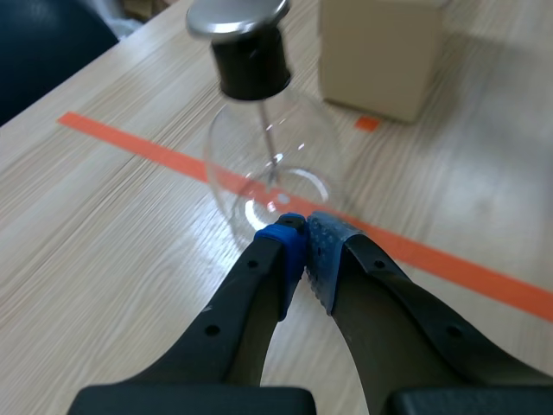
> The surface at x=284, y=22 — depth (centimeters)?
45.3
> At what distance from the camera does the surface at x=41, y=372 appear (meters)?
0.220
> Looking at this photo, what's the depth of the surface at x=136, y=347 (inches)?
8.8
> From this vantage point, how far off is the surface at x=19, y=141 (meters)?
0.374
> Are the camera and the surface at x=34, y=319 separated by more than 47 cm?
No.
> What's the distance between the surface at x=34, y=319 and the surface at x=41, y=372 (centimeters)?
4.2
